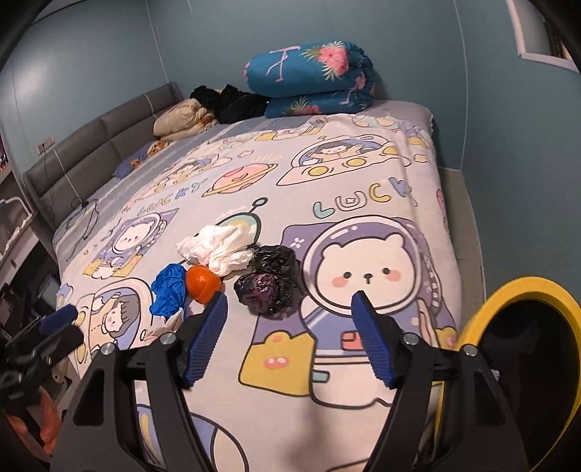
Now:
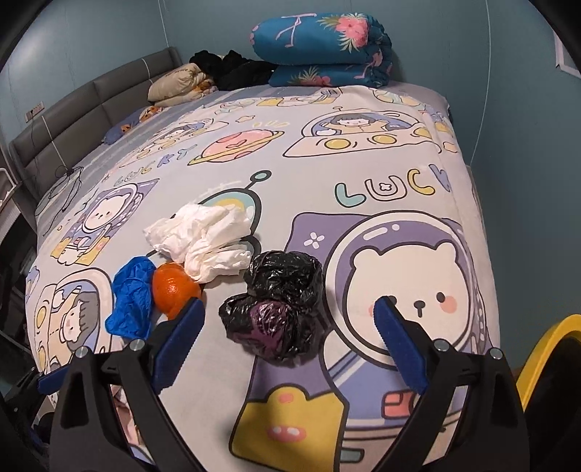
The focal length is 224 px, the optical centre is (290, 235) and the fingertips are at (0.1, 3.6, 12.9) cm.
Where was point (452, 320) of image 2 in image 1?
[396, 286]
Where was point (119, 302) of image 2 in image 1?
[160, 293]
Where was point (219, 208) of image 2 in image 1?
[231, 227]
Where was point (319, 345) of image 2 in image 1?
[298, 304]
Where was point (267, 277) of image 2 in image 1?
[261, 259]
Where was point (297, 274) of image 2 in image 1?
[279, 256]
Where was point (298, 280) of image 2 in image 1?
[280, 260]
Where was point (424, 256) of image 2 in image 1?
[375, 245]
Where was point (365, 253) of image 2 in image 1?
[331, 247]
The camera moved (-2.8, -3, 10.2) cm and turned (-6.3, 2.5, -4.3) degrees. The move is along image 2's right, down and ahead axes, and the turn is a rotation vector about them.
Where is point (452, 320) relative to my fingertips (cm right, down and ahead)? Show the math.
Match in image 1: (396, 286)
Lens distortion: too large to triangulate
Depth by eye ≈ 14.1 cm
Right of the camera ≈ 13.7 cm
Down from the camera ≈ 7.2 cm
Offset = (right, down, depth) - fingertips = (13.7, 7.2, 14.1) - (0.1, 3.6, 12.9) = (13.6, 3.6, 1.2) cm
Between the fingers? no
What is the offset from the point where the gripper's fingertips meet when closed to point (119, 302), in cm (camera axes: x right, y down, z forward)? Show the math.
Match in image 1: (160, 293)
Lens distortion: too large to triangulate
Depth by eye ≈ 17.5 cm
Right of the camera ≈ -17.9 cm
Down from the camera ≈ 6.9 cm
Offset = (right, down, depth) - fingertips = (-17.9, 6.9, 17.5) - (0.1, 3.6, 12.9) = (-18.0, 3.3, 4.6) cm
Between the fingers? no
